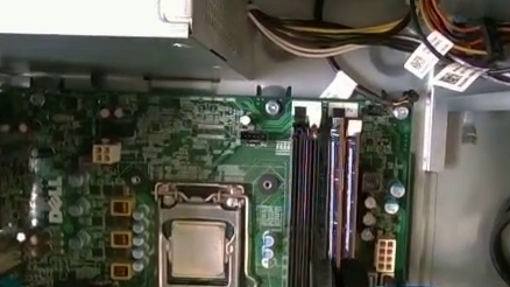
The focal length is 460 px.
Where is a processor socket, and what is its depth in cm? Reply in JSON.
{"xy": [204, 222], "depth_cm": 25.9}
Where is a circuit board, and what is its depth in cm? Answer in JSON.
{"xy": [136, 207], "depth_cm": 26.0}
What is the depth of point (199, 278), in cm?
26.3
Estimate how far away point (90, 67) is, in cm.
21.8
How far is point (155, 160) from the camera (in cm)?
26.1
